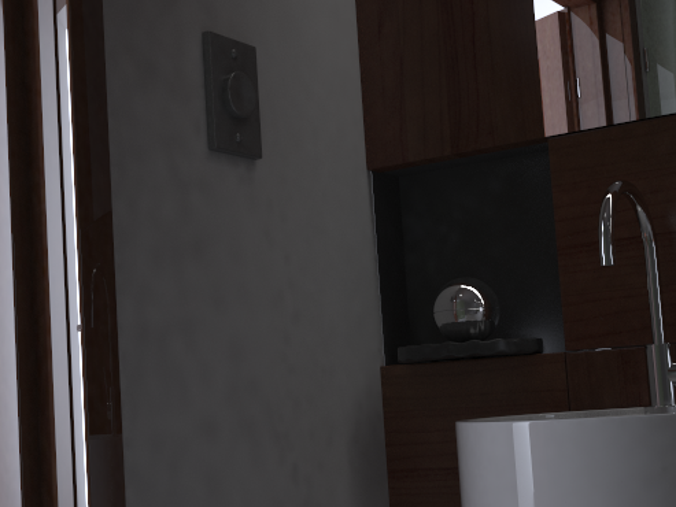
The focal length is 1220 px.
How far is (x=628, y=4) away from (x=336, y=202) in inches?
20.4

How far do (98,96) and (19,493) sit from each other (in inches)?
18.8

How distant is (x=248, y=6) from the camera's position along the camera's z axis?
1.75 meters

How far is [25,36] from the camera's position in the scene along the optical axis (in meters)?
1.47

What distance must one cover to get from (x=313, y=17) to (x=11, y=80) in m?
0.59

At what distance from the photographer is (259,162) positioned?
173cm

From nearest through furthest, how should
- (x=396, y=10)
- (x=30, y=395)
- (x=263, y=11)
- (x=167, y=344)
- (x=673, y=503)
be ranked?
(x=673, y=503)
(x=30, y=395)
(x=167, y=344)
(x=263, y=11)
(x=396, y=10)

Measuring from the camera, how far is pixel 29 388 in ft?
4.63

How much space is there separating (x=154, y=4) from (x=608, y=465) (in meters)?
0.81

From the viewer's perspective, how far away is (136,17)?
5.05 feet

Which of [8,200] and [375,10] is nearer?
[8,200]

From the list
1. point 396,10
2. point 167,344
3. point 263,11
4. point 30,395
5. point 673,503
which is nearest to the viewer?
point 673,503

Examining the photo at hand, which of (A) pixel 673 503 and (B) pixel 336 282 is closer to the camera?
(A) pixel 673 503

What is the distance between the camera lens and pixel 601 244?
152cm

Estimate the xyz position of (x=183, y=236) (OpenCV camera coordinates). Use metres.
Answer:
(-0.20, -0.02, 1.57)

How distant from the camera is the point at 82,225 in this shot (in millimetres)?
1411

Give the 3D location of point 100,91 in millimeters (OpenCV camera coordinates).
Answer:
(-287, -196, 1465)

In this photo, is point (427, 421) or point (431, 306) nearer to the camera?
point (427, 421)

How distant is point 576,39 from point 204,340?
71 cm

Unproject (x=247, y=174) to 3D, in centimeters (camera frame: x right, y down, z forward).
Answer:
(-13, -11, 170)

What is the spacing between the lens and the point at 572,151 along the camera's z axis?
70.6 inches

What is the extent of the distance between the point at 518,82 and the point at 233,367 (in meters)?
0.62

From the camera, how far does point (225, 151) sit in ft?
5.41
